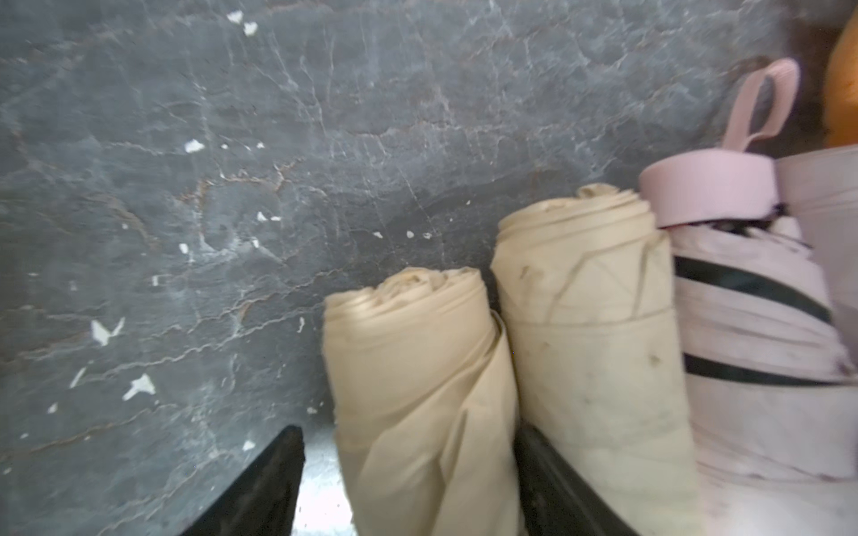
1. In the wrist camera image, what side-to-side and up-down translation aligns the tool tip with the pink umbrella at x=751, y=324?
Jog 105 millimeters to the right and 29 millimeters up.
2. Determine the axial distance between the fingertips and the pink umbrella at x=751, y=324.
Roughly 19 millimeters.
